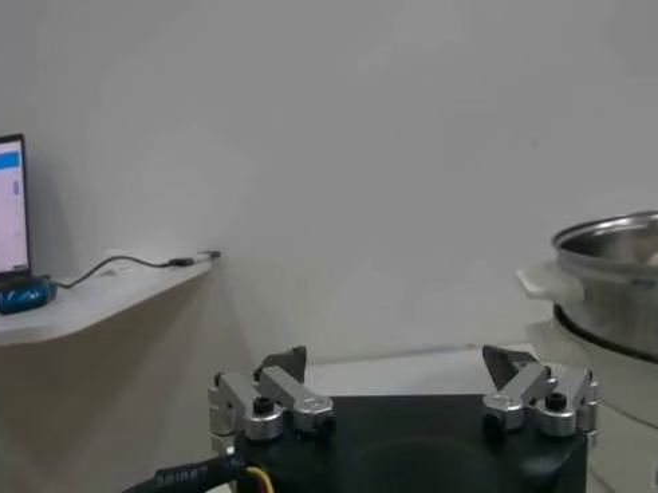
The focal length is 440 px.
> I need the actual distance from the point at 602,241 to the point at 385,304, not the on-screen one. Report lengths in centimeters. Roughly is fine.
36 centimeters
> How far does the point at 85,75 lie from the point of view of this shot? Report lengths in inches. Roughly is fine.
30 inches
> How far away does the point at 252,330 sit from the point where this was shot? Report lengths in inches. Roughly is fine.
31 inches
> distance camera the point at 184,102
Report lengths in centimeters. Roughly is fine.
74 centimeters
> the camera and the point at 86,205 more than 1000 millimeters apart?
no
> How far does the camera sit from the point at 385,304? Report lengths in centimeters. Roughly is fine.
74 centimeters
